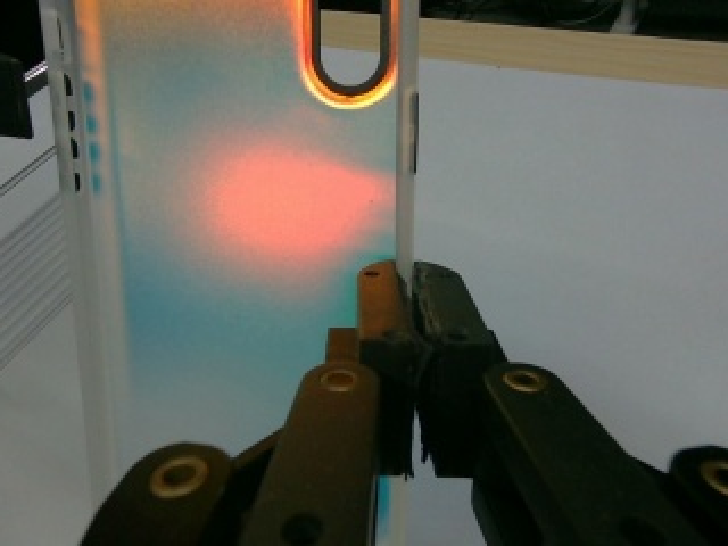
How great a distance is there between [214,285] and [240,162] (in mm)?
25

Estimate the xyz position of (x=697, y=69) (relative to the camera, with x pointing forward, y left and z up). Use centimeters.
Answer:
(33.5, -22.7, 13.9)

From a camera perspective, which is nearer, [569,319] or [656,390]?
[656,390]

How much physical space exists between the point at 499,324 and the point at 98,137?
18.0 cm

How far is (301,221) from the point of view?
97mm

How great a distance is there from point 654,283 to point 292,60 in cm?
20.0

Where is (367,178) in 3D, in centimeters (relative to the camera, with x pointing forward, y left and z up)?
(9.7, -0.1, 1.9)

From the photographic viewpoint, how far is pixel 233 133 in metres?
0.092

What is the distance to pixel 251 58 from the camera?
0.090 metres

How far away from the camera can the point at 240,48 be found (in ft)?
0.295

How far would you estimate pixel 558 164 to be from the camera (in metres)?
0.280

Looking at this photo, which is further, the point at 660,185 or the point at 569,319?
the point at 660,185

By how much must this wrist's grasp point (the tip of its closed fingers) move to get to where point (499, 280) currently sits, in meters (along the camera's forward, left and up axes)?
(0.127, -0.057, 0.003)

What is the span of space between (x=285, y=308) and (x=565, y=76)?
30.6 cm

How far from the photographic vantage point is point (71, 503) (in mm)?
209

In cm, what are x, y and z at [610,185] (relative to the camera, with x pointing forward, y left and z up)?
(26.3, -13.2, 4.7)

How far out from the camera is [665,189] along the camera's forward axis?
0.254 m

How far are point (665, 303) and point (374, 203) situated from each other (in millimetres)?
177

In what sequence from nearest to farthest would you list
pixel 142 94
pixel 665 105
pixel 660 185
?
pixel 142 94 < pixel 660 185 < pixel 665 105

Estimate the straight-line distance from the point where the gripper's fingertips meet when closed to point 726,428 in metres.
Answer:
0.151

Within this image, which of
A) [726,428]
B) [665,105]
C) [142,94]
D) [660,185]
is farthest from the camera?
[665,105]

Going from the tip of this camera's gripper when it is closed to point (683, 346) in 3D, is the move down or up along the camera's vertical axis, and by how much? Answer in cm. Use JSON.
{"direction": "down", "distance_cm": 2.4}

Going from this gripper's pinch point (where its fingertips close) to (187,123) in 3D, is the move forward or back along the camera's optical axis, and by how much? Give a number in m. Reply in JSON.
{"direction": "back", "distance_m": 0.021}

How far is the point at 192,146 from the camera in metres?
0.092

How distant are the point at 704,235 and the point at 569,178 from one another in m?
0.070

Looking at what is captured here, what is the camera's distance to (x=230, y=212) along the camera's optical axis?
0.096 metres

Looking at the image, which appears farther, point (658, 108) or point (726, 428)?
point (658, 108)
